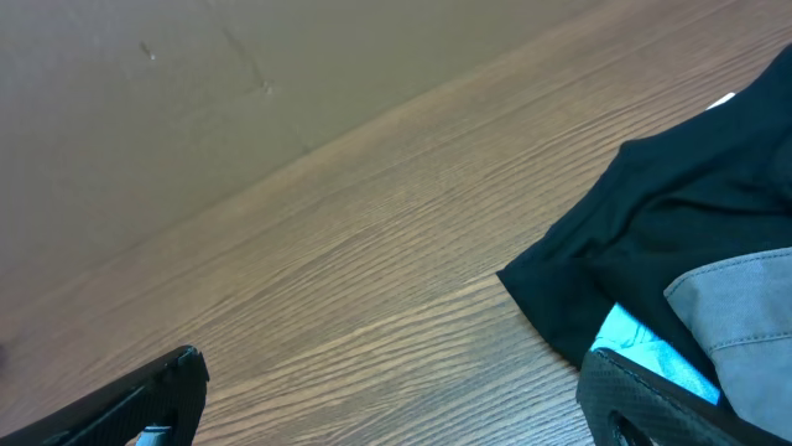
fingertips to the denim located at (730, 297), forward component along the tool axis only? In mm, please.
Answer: Along the tool axis, the denim located at (730, 297) sits beyond the tool tip by 78 mm.
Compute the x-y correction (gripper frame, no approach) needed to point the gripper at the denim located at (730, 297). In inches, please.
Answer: Aligning the claw with the denim located at (730, 297) in the gripper frame takes 6.0 in to the right and 1.4 in down.
